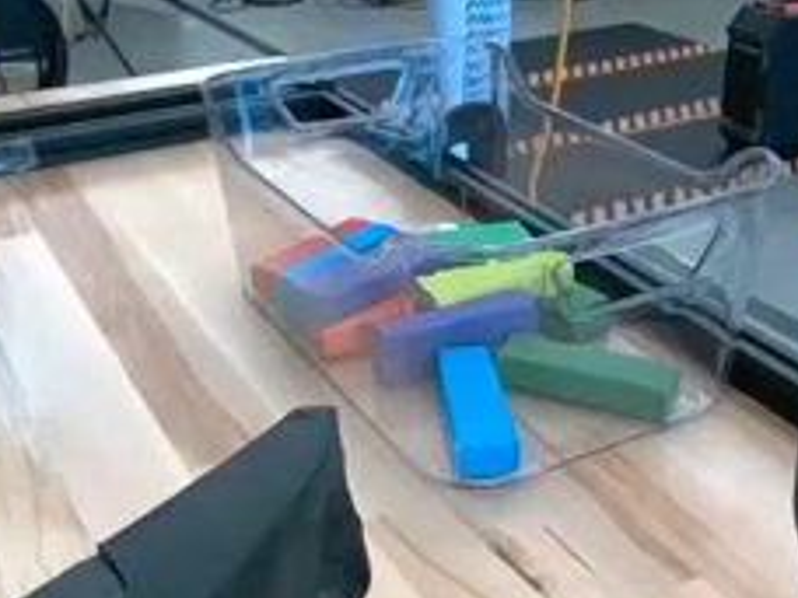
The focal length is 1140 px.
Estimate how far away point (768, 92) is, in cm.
333.0
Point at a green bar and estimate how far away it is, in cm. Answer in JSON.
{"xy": [586, 372], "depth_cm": 48.4}
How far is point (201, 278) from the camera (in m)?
0.60
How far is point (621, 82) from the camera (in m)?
4.06
